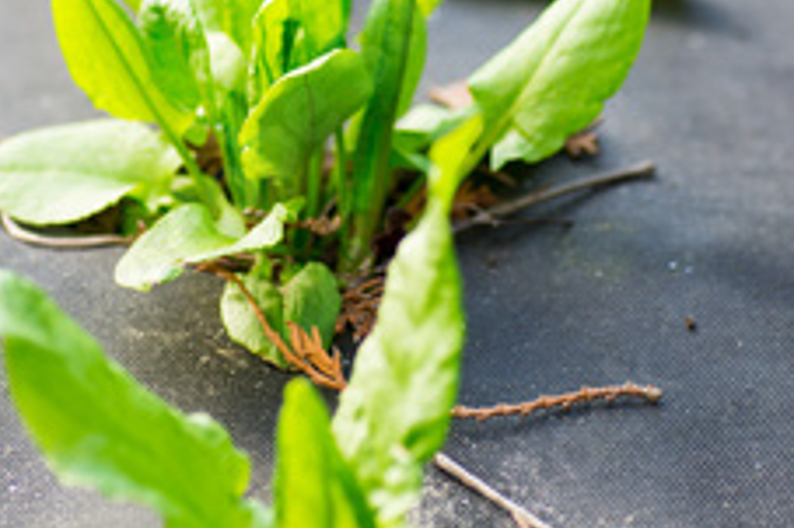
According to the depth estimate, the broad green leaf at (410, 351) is 0.269 metres from the camera.
